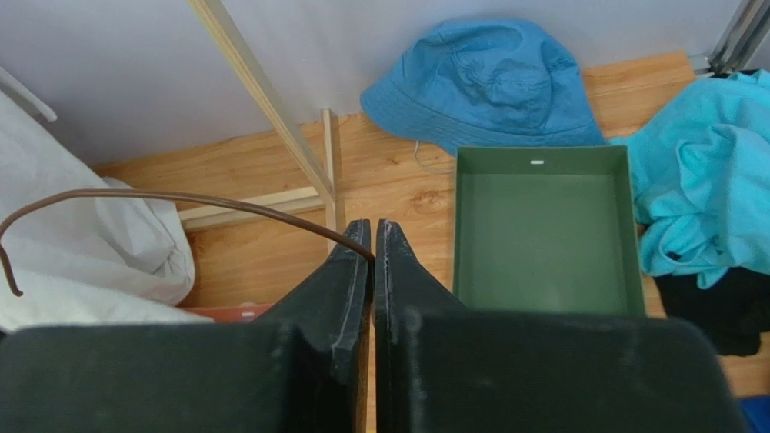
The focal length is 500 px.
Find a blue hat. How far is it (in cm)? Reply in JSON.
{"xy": [481, 88], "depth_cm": 56.3}
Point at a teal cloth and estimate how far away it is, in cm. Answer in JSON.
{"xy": [751, 188], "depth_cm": 43.4}
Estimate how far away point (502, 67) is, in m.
0.54
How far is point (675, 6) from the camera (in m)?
0.57
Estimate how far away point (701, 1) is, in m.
0.57
